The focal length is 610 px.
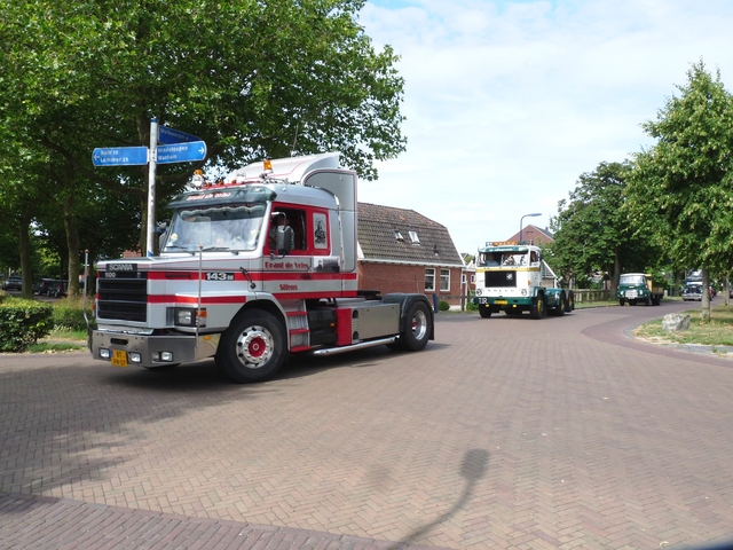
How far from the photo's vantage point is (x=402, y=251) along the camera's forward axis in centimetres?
3750

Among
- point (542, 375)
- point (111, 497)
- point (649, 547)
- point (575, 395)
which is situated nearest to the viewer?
point (649, 547)

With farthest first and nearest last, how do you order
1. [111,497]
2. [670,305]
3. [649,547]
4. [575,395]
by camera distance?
1. [670,305]
2. [575,395]
3. [111,497]
4. [649,547]

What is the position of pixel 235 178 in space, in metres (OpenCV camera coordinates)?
(-2.27, -1.67, 10.57)

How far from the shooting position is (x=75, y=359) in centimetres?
1166

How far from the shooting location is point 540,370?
10766 millimetres

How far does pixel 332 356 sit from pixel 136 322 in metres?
4.88

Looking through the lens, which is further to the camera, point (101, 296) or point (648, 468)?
point (101, 296)

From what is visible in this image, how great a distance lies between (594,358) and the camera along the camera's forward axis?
12664 millimetres

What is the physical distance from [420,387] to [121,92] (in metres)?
12.2

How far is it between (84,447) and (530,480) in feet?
13.4

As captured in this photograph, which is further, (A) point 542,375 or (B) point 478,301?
(B) point 478,301

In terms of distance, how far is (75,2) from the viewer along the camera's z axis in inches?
631

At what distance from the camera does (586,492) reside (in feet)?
15.5

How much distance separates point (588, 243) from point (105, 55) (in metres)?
42.5

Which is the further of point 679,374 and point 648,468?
point 679,374

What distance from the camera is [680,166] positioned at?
18688 mm

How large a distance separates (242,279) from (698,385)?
719cm

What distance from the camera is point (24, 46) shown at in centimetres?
1625

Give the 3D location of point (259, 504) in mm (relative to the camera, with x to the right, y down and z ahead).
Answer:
(-769, 1649, 4391)

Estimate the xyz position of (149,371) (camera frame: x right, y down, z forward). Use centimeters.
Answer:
(-366, 163, 1030)

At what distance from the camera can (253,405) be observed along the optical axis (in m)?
7.73

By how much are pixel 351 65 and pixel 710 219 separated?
12.0 meters
